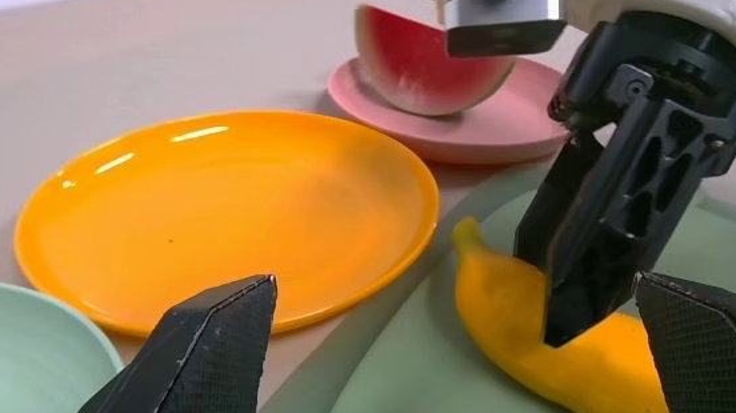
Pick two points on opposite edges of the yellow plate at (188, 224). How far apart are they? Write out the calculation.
Actual size ≈ 19.4 cm
Edge pixels: (14, 229), (437, 217)
Size in pixels = √((437 - 14)² + (229 - 217)²) = 423 px
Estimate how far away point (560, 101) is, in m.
0.182
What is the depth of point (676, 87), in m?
0.159
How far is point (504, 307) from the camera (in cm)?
18.9
